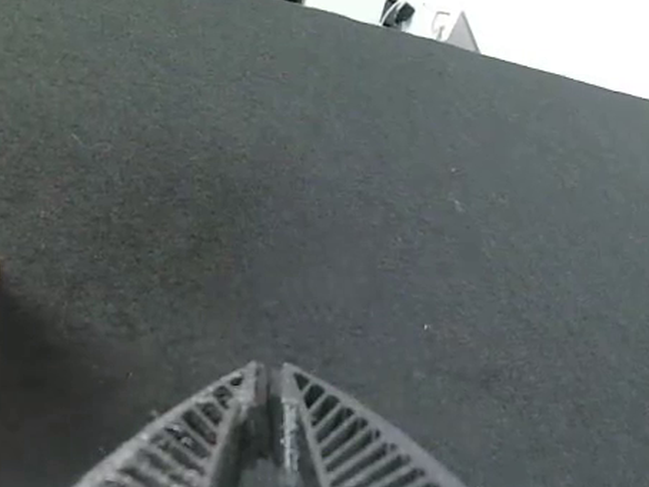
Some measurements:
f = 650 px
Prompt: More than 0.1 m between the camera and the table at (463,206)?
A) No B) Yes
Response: B) Yes

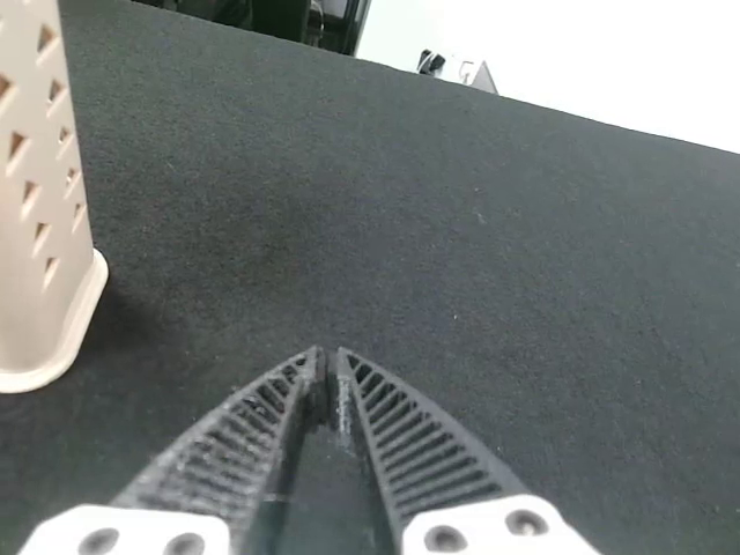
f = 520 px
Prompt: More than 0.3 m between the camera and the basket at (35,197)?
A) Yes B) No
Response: B) No

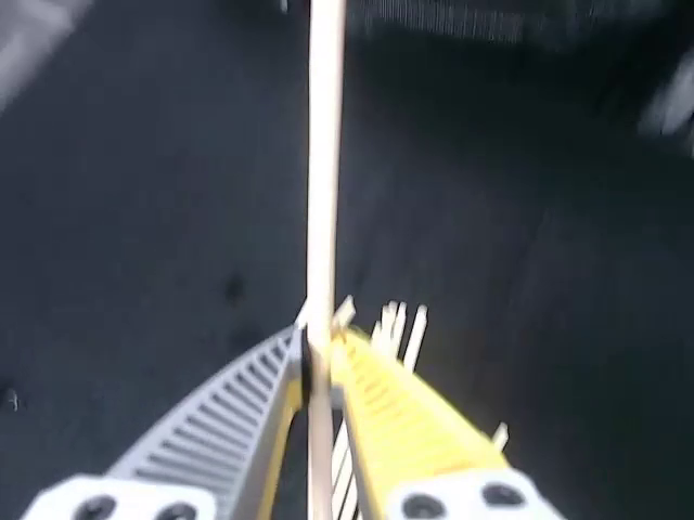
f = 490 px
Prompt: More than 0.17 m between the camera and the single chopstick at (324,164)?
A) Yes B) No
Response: B) No

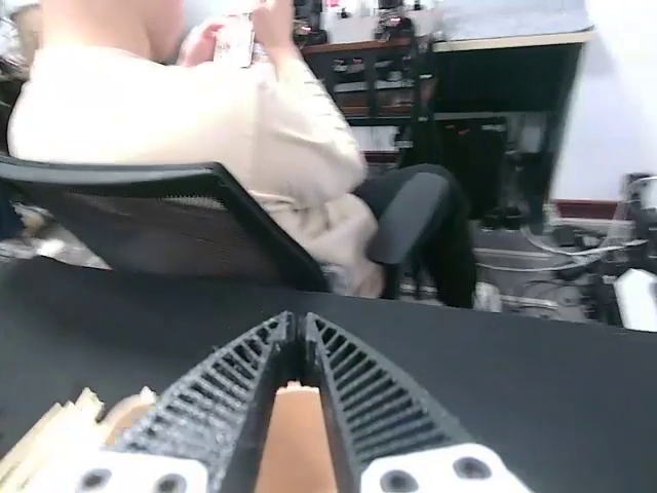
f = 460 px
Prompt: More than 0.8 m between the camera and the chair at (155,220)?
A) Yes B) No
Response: B) No

